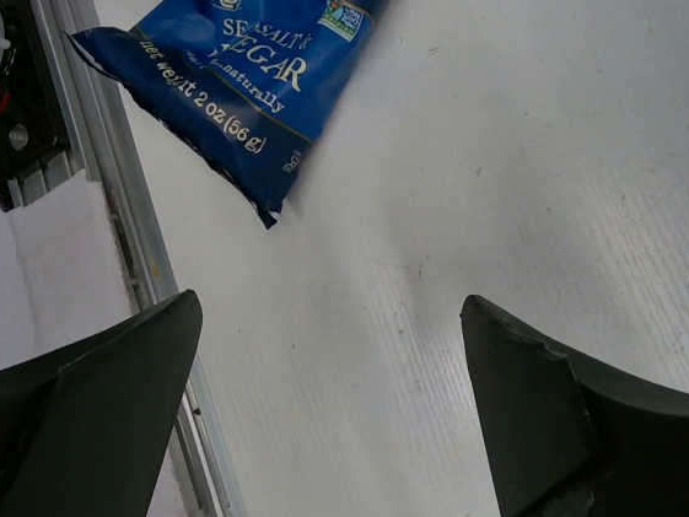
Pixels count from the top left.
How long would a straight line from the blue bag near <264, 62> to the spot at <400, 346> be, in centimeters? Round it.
I'd say 16 centimeters.

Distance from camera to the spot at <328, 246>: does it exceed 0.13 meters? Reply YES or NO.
YES.

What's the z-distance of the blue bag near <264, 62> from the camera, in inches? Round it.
9 inches or so.

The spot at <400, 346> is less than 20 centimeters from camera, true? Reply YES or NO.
NO.

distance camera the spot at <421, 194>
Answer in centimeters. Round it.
It's 24 centimeters away.

